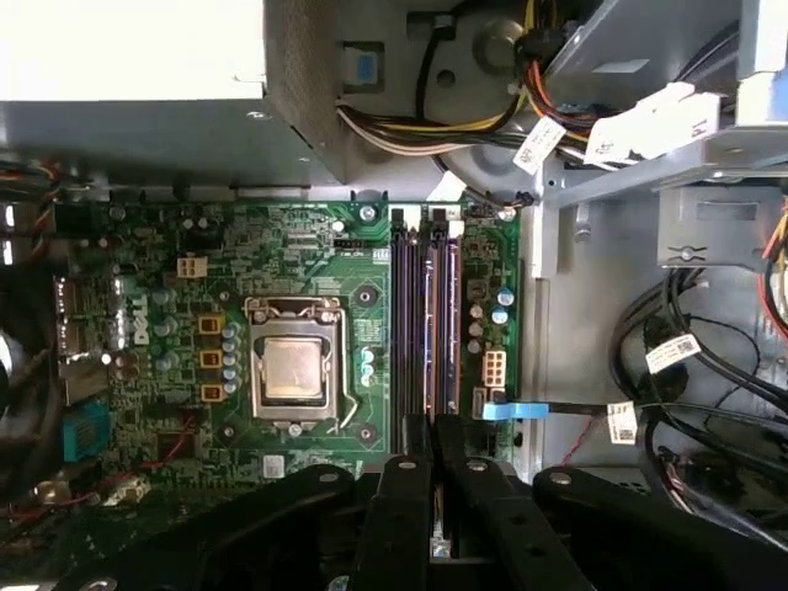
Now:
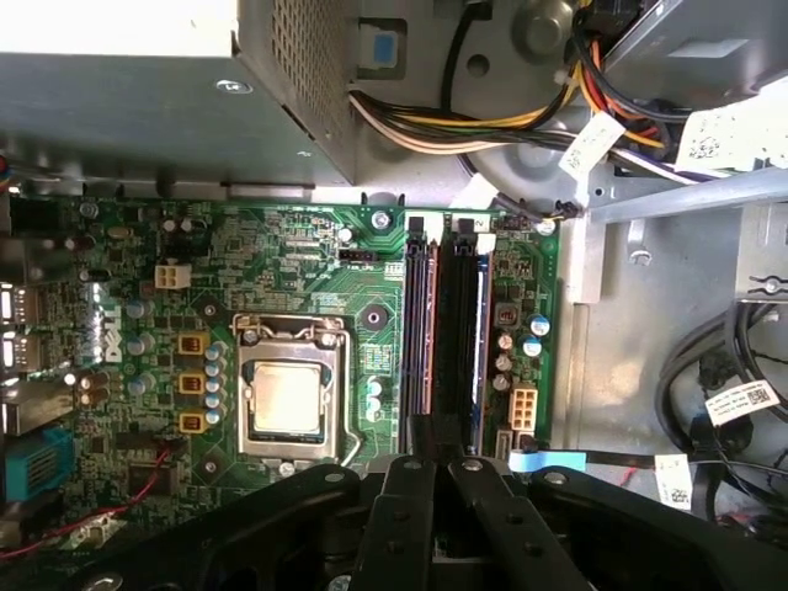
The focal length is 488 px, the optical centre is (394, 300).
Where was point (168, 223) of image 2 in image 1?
[187, 222]
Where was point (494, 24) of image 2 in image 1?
[457, 43]
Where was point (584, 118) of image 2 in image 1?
[533, 122]
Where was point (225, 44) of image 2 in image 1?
[257, 91]
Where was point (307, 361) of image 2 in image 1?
[309, 336]
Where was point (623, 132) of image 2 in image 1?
[564, 132]
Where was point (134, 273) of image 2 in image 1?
[157, 266]
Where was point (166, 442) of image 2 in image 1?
[190, 411]
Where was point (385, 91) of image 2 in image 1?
[369, 104]
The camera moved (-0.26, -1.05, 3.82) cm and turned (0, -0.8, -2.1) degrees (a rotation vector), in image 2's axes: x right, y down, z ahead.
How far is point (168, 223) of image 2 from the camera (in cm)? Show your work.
Match in image 1: (187, 222)
Lens distortion: small
With the camera's turn undone = (187, 222) rotated by (0, 0.8, 2.1) degrees = (198, 215)
Shift in x = 198 - 168 = 30 px
Pixels from centre = 198 - 394 = -196 px
Depth = (focal length * move right - pixels from centre * move ahead) / shift = (488 * (-0.26) - (-196) * 3.82) / 30 = (-126.88 - (-748.72)) / 30 = 621.84 / 30 = 20.7 cm
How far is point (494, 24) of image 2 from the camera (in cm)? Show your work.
Match in image 1: (457, 43)
Lens distortion: small
With the camera's turn undone = (457, 43) rotated by (0, 0.8, 2.1) degrees = (473, 45)
Shift in x = 473 - 494 = -21 px
Pixels from centre = 473 - 394 = 79 px
Depth = (focal length * move right - pixels from centre * move ahead) / shift = (488 * (-0.26) - 79 * 3.82) / (-21) = (-126.88 - 301.78) / (-21) = -428.66 / (-21) = 20.4 cm
